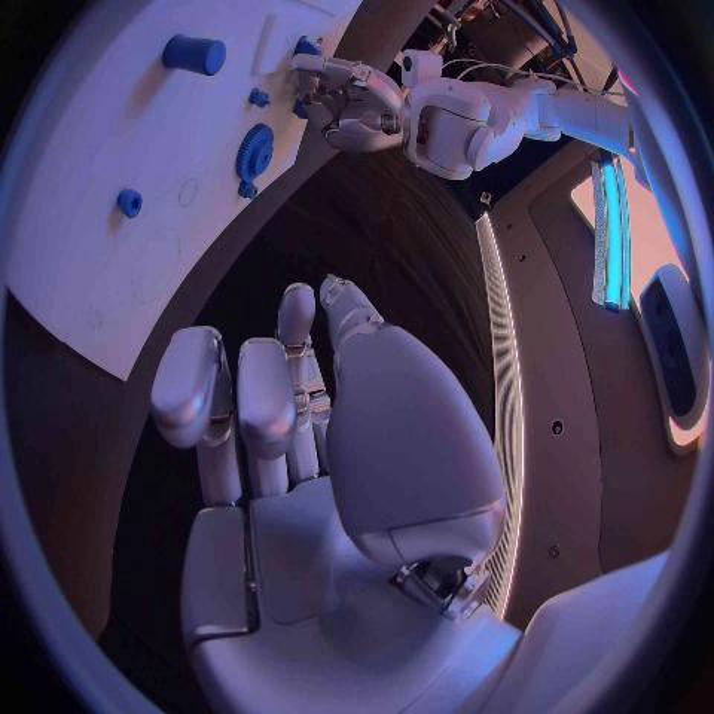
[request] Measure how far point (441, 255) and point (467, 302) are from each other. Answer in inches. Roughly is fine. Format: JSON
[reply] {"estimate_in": 14}
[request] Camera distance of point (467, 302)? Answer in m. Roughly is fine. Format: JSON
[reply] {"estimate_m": 1.39}
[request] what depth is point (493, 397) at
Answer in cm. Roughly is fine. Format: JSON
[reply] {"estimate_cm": 128}
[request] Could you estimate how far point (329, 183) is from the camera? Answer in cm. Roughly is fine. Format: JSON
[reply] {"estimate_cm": 84}
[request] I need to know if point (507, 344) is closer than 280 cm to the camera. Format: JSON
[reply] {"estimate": true}
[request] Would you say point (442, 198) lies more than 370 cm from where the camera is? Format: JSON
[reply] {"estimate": false}
